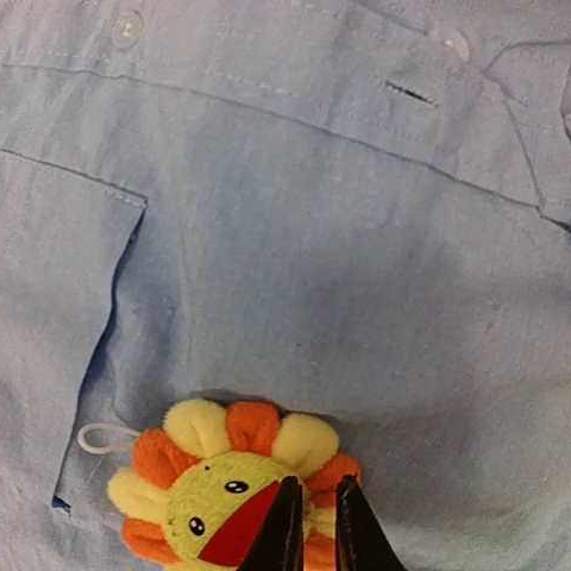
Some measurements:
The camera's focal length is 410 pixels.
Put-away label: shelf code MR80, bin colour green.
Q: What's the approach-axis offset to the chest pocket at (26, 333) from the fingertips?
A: 1.1 inches
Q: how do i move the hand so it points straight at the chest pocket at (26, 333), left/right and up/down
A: Left 3.6 inches / up 1.1 inches
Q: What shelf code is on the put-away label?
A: MR80
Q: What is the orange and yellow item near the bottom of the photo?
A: It is a plush flower with a smiling face.
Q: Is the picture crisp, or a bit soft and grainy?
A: A bit soft and grainy
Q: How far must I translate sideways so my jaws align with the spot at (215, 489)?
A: Left 0.9 inches
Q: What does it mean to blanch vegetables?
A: Boil them briefly, then cool them in ice water
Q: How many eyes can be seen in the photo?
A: Two
